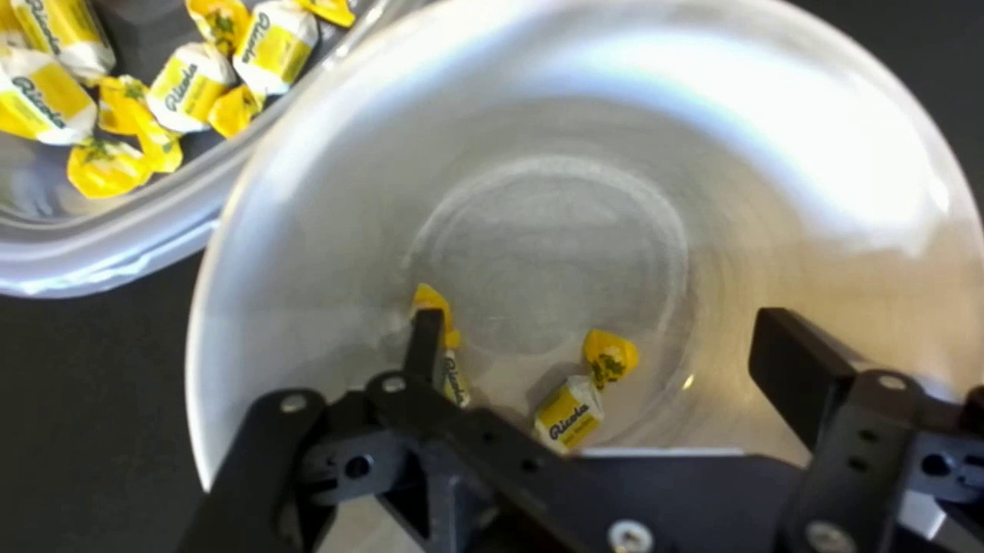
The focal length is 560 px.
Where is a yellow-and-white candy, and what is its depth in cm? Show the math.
Position in the image: (46, 100)
Endpoints: (48, 54), (48, 143)
Size in pixels = 143 - 54 = 89 px
True size ≈ 2.3 cm
Depth = focal length × true size / size in pixels = 560 × 2.3 / 89 = 14.5 cm
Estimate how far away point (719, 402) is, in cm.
17.3
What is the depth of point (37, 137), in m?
0.147
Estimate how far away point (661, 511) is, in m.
0.081
